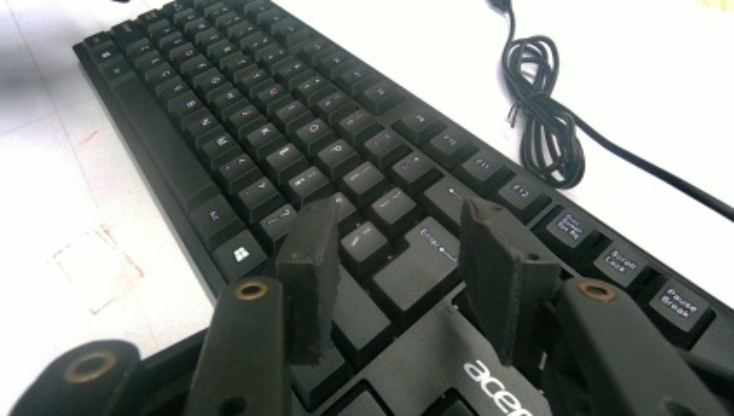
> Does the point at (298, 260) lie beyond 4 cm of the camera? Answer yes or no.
Yes.
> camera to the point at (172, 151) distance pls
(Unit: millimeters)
179
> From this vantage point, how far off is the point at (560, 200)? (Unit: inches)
5.6
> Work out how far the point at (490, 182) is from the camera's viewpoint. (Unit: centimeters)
15.1
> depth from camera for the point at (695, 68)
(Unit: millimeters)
222
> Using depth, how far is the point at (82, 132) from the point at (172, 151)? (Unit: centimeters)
8.6
